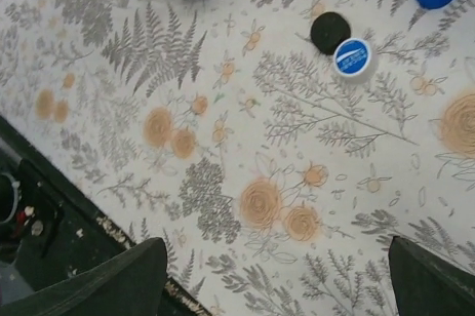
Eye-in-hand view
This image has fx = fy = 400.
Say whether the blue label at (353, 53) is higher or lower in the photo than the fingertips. higher
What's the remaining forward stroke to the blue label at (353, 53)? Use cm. 18.1 cm
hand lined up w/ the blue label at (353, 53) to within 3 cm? no
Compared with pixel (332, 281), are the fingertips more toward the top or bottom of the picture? top
